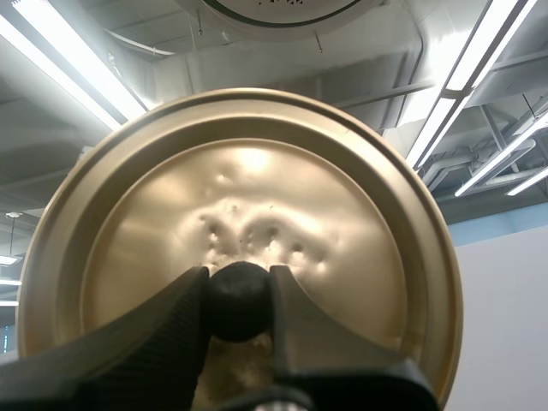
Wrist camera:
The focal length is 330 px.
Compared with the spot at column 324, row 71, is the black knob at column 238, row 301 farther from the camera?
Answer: No
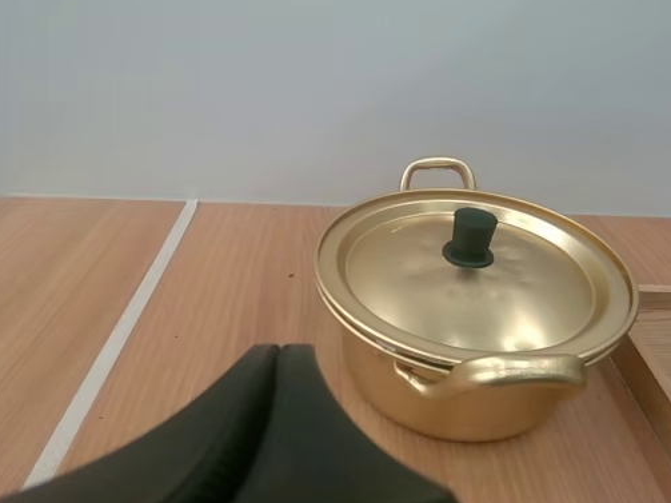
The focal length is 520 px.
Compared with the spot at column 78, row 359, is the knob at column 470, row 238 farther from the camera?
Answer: No
